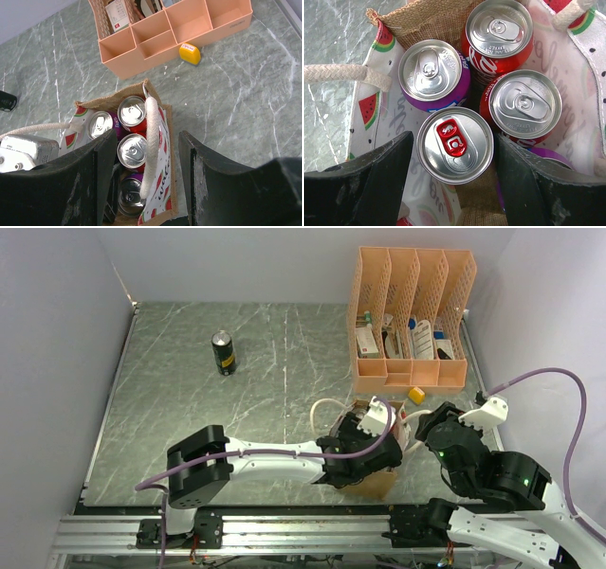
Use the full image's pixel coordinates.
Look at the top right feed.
1. In the real world, how wide is the red-tabbed soda can at pixel (455, 155)? Report lengths in centimeters.
It measures about 5.1 cm.
2. how far away is the red-tabbed soda can at pixel (455, 155) from the camera in this shot
Report lengths in centimeters.
Maybe 12.0 cm.
